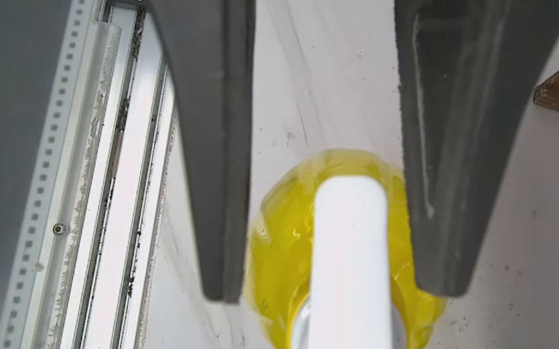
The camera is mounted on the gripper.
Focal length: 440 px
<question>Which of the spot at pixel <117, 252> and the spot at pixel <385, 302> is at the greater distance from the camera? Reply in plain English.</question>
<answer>Comparing the spot at pixel <385, 302> and the spot at pixel <117, 252>, the more distant object is the spot at pixel <117, 252>.</answer>
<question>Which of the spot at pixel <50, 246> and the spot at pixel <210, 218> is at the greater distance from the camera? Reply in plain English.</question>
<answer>Comparing the spot at pixel <210, 218> and the spot at pixel <50, 246>, the more distant object is the spot at pixel <50, 246>.</answer>
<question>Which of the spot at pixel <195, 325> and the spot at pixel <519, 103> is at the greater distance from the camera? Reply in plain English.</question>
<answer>Comparing the spot at pixel <519, 103> and the spot at pixel <195, 325>, the more distant object is the spot at pixel <195, 325>.</answer>
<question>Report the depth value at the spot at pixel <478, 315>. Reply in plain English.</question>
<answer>The camera is separated from the spot at pixel <478, 315> by 390mm.</answer>
